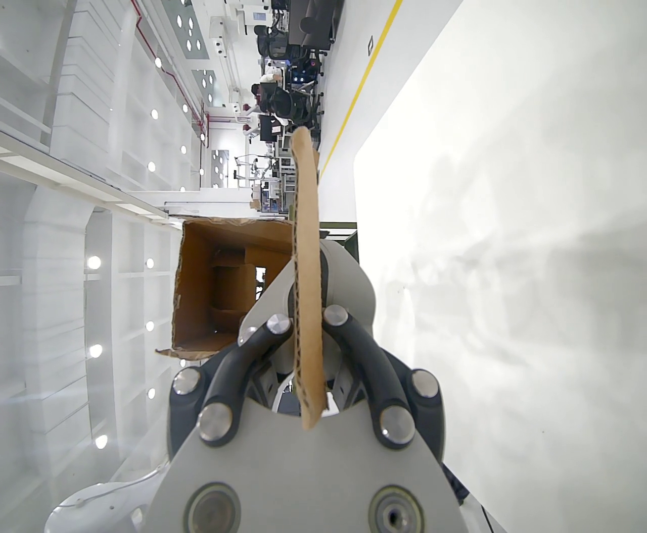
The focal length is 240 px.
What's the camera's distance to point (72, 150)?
The depth is 3.07 metres.
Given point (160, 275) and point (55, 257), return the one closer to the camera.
Should be point (55, 257).
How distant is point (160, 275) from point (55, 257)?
Around 2.14 metres.
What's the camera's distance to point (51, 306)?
Estimated at 3.20 metres.
